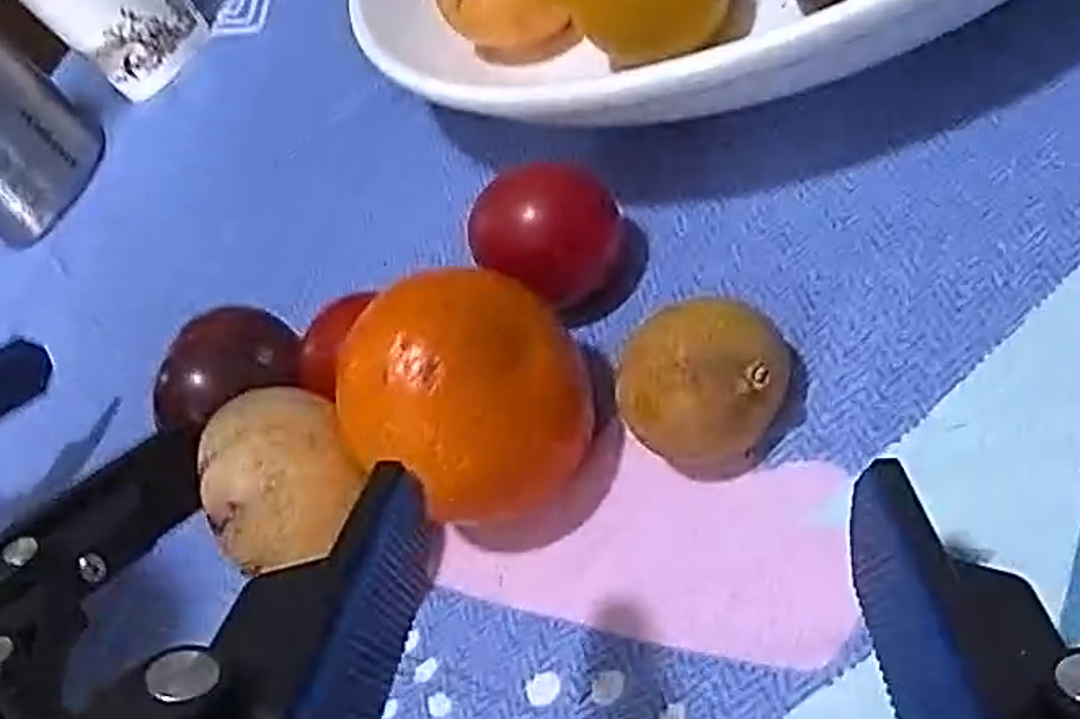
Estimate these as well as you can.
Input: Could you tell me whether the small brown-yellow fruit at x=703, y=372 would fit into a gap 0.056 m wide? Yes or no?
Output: yes
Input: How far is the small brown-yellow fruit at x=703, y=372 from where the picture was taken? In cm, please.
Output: 16 cm
